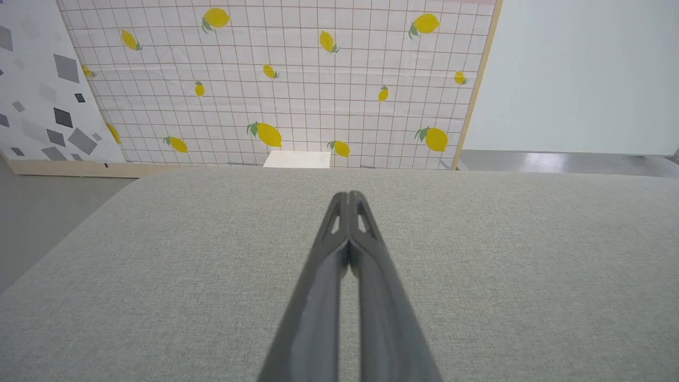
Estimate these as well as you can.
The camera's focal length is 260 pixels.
Let me know the depth of the spot at pixel (76,302). In cm, please. Round it.
23

Check whether the distance from the camera to the spot at pixel (108,220) is below 69 cm. True or false?
true

Which is the far one, the spot at pixel (120,312) or the spot at pixel (579,197)?
spot at pixel (579,197)

Please determine how far apart the spot at pixel (76,302) and the spot at pixel (589,107) are. In cm, please. Round it.
154

